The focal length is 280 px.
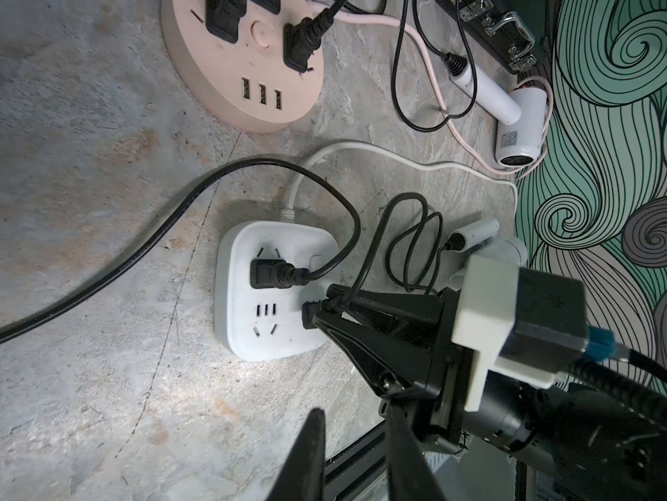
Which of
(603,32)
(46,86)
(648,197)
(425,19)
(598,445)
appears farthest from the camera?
(603,32)

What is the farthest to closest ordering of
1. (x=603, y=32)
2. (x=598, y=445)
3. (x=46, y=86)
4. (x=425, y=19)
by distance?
(x=603, y=32) → (x=425, y=19) → (x=46, y=86) → (x=598, y=445)

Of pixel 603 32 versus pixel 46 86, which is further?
pixel 603 32

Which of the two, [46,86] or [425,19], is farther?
[425,19]

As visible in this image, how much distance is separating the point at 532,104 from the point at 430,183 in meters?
0.270

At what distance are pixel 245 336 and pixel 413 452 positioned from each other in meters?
0.158

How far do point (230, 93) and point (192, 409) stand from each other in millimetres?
208

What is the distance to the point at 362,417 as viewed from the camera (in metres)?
0.322

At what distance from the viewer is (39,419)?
16.5 cm

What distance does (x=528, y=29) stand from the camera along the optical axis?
0.428m

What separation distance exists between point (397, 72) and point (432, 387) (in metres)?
0.331

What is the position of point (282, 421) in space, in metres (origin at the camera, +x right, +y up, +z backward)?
(-0.045, -0.145, -0.258)

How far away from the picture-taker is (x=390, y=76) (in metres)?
0.335

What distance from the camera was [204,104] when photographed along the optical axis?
0.207 metres

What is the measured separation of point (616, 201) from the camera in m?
0.526

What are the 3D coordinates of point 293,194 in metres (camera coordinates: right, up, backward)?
(-0.034, 0.046, -0.258)

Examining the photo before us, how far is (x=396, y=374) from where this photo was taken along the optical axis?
169 mm

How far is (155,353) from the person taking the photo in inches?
7.77

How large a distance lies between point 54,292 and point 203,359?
93 millimetres

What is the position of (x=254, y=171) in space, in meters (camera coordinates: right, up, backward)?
(-0.063, 0.059, -0.236)

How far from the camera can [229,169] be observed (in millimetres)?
221

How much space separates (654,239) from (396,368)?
0.656m

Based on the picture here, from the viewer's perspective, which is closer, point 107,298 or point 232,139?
point 107,298
